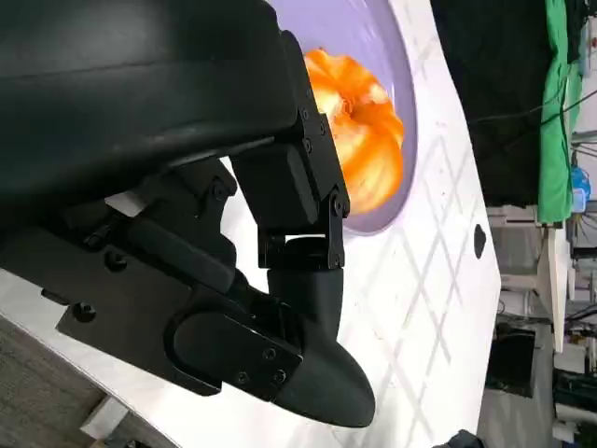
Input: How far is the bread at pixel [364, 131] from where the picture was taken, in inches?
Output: 9
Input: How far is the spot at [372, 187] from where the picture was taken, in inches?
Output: 9
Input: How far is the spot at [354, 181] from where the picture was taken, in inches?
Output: 9
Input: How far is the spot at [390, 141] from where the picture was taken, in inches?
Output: 10
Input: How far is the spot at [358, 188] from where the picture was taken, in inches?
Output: 9
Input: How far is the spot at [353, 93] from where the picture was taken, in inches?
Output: 9
